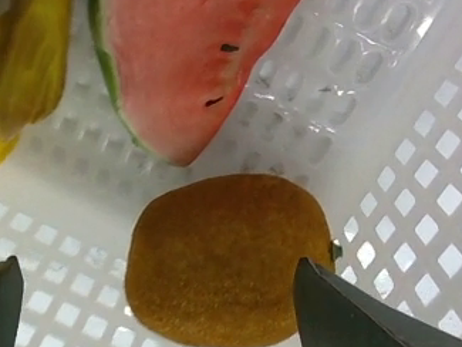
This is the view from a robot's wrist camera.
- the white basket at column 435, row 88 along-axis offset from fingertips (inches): 1.8
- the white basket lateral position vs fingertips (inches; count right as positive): 3.2
